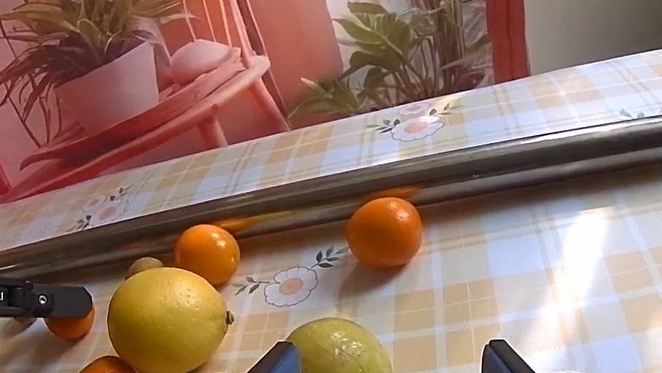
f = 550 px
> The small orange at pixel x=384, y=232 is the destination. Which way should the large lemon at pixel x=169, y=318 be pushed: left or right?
Right.
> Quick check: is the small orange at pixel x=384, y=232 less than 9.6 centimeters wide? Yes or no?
Yes.
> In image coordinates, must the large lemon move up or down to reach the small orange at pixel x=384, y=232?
Up.
